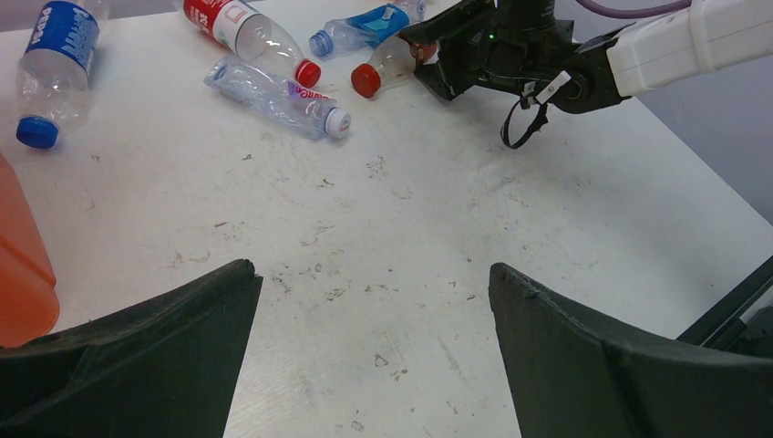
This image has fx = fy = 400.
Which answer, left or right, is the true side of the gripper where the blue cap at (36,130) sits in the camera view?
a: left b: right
a
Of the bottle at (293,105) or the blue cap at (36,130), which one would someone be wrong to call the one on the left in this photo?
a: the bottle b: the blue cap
a
